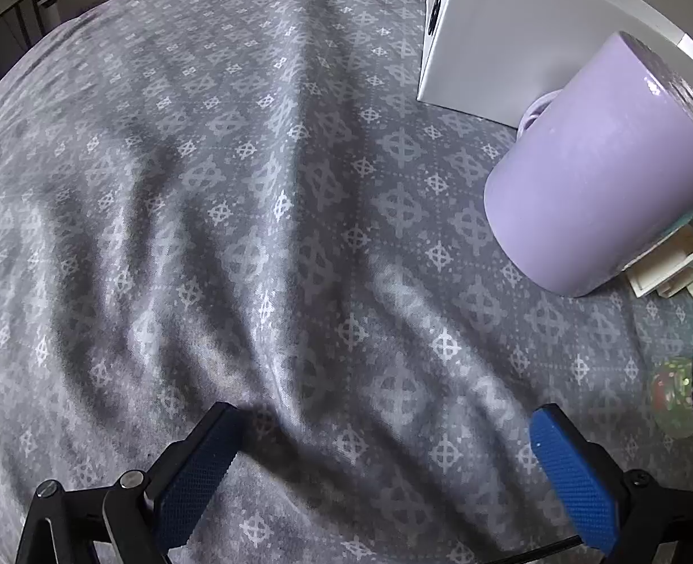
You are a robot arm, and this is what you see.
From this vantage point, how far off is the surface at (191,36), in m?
Somewhere near 0.21 meters.
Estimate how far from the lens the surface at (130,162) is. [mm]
About 147 millimeters.
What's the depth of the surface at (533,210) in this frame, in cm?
Roughly 12 centimeters from the viewpoint.
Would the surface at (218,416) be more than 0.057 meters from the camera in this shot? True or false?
True.
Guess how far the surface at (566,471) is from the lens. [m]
The surface at (566,471) sits about 0.07 meters away.
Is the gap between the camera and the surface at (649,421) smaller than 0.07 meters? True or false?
False.
